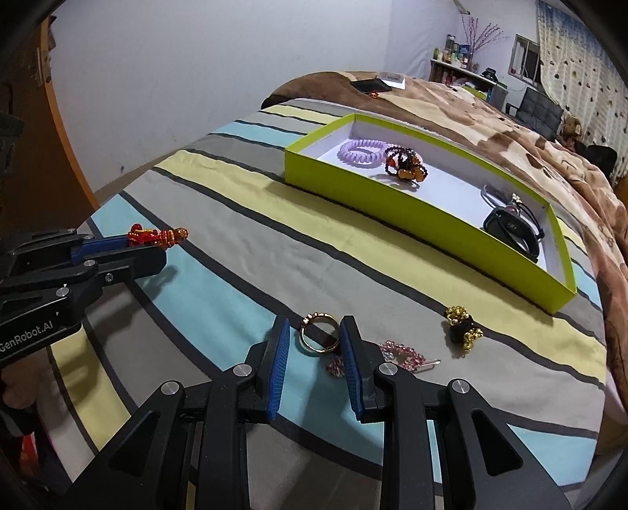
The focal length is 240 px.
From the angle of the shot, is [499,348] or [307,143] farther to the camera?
[307,143]

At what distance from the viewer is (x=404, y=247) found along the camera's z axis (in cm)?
16.6

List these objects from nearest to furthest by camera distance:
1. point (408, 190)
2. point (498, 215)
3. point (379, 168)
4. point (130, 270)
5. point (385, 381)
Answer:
point (385, 381), point (130, 270), point (498, 215), point (408, 190), point (379, 168)

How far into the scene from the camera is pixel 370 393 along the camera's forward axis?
0.07m

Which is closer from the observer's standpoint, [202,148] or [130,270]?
[130,270]

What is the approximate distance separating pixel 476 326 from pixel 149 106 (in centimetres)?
154.9

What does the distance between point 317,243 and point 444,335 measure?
0.340ft

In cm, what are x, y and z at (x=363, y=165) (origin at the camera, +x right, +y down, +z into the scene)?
(5.3, -10.2, 23.3)

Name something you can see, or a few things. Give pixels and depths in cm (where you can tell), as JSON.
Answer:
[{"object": "bedspread", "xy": [243, 274], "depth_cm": 15.0}, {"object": "bracelet", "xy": [157, 236]}, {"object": "gold ring", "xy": [318, 333]}, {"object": "purple coil hair tie", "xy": [362, 152]}, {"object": "black watch band", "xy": [512, 232]}]

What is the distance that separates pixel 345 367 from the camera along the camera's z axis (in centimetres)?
9.6

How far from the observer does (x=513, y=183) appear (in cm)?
20.2

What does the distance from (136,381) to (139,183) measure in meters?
0.23

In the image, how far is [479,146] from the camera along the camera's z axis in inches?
19.29

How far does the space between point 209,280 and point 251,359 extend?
0.255 feet

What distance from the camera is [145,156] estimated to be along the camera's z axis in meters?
1.09

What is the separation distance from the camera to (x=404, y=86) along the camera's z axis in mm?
715

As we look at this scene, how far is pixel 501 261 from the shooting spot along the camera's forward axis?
0.448 feet

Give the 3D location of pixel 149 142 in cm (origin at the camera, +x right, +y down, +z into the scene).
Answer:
(-95.3, -71.1, 104.5)
